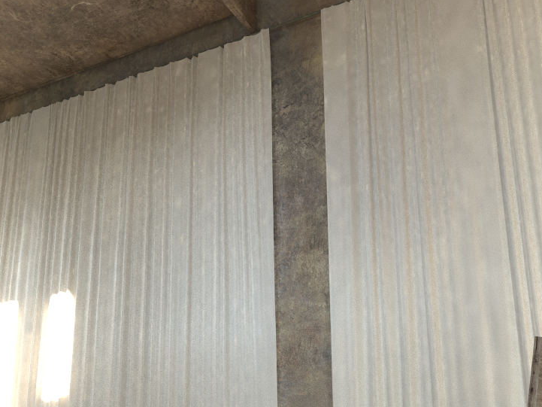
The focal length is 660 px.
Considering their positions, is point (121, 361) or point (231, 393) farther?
point (121, 361)

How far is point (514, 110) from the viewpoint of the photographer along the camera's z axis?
9551 mm

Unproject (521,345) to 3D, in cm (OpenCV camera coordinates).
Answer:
(320, 182, 848)

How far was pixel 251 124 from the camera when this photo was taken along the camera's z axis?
1161 cm

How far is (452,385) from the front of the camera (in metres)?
8.63

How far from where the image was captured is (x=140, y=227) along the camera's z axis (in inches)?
471

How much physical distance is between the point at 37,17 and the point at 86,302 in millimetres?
5446

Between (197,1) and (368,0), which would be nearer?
(368,0)

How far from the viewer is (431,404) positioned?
8672mm

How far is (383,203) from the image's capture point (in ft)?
32.7

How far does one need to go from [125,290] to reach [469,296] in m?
5.88

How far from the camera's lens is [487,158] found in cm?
950

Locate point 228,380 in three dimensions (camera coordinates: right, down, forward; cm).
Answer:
(-65, 276, 1010)

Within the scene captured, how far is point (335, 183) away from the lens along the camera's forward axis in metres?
10.5

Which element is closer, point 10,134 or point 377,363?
point 377,363

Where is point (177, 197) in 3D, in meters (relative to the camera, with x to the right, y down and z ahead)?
(-1.68, -0.10, 11.79)

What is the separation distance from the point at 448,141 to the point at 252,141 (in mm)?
3301

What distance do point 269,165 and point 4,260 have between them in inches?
242

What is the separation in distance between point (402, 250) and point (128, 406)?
5.27 metres

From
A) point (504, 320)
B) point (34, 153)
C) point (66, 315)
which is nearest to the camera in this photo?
point (504, 320)

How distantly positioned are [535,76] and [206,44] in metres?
6.05

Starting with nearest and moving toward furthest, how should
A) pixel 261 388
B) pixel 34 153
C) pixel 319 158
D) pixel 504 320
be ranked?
pixel 504 320
pixel 261 388
pixel 319 158
pixel 34 153

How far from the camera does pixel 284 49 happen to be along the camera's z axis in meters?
12.0
